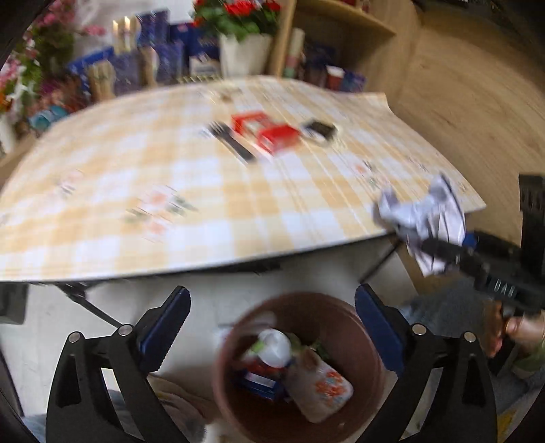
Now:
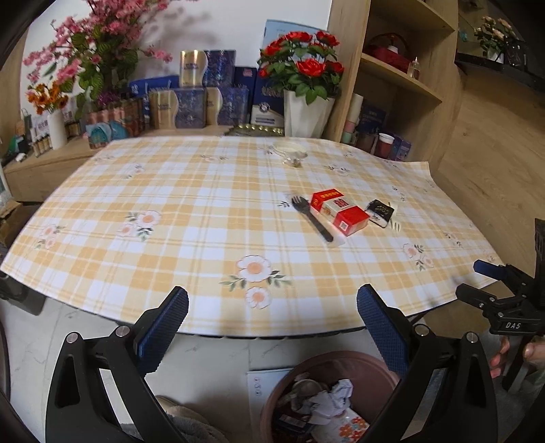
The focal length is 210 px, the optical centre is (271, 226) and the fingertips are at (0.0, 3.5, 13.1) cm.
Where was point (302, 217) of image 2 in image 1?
[221, 143]
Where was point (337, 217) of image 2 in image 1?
[259, 136]
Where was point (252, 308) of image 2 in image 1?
[150, 242]
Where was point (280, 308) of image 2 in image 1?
[182, 238]
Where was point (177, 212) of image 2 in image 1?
[97, 164]
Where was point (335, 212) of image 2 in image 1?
[257, 131]
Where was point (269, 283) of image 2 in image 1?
[174, 213]
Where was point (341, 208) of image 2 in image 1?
[266, 127]
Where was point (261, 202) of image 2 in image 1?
[179, 136]
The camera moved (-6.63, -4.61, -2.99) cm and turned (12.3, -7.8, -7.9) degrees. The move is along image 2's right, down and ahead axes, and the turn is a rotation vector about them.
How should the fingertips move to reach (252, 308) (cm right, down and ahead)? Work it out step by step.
Match in image 1: (150, 242)
Lens distortion: too large to triangulate
Depth by eye ≈ 19.7 cm
Right of the camera ≈ -1.8 cm
Down from the camera ≈ 8.2 cm
Offset = (right, down, depth) − fingertips = (-1.8, 8.2, 19.7) − (0.0, 3.5, 13.1) = (-1.8, 4.7, 6.6) cm
If I closed now, would that point be between the fingertips? no
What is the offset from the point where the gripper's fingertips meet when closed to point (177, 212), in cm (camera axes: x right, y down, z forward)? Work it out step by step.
Match in image 1: (97, 164)
Lens distortion: too large to triangulate
Depth by eye ≈ 28.8 cm
Right of the camera ≈ -13.7 cm
Down from the camera ≈ -2.1 cm
Offset = (right, down, depth) − fingertips = (-13.7, -2.1, 28.8) − (0.0, 3.5, 13.1) = (-13.7, -5.6, 15.7) cm
If I closed now, would that point be between the fingertips? no
